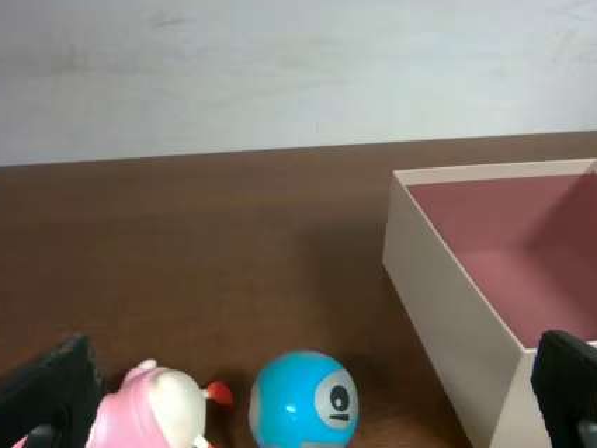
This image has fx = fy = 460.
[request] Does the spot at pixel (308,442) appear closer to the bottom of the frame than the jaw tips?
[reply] yes
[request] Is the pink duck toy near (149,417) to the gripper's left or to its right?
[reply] left
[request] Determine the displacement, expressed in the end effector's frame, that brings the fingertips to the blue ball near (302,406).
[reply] 9 mm left; 119 mm down; 85 mm forward
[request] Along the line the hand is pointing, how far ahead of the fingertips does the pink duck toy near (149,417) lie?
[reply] 83 mm
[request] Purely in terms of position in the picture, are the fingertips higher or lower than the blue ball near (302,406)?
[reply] higher
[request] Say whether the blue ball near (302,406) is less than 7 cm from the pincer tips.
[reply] no
